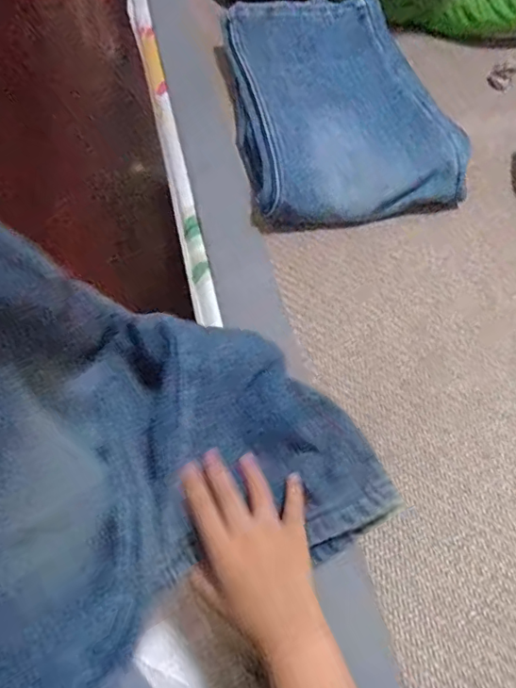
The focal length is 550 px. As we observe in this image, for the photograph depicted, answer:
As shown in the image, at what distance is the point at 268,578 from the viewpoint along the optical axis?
35.5 centimetres

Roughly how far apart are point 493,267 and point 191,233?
32.2cm

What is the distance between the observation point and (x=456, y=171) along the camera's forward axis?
22.84 inches

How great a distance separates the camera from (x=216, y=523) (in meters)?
0.369

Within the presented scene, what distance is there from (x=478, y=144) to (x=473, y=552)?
0.500 m

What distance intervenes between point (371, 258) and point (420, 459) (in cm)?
21.7

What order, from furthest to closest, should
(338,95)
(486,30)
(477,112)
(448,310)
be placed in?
(486,30) > (477,112) > (338,95) > (448,310)

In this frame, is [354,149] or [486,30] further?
[486,30]

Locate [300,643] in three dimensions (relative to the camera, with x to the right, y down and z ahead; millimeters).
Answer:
(26, 181, 334)

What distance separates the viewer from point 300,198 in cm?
55.0

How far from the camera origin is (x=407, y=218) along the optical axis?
594 mm

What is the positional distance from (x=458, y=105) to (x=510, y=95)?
91 millimetres

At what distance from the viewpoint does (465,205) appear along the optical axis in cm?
61.1

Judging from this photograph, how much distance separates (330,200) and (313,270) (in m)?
0.075

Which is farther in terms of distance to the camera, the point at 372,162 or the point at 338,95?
the point at 338,95

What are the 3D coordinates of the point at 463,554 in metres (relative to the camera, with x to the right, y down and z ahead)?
(0.150, 0.153, 0.403)

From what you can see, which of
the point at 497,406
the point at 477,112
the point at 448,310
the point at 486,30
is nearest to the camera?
the point at 497,406

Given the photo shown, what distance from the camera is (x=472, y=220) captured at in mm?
603

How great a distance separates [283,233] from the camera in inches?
22.61

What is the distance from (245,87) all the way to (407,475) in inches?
18.89

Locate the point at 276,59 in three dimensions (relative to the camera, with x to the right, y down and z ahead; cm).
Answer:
(2.4, -36.0, 69.1)

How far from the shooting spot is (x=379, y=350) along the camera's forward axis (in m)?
0.502
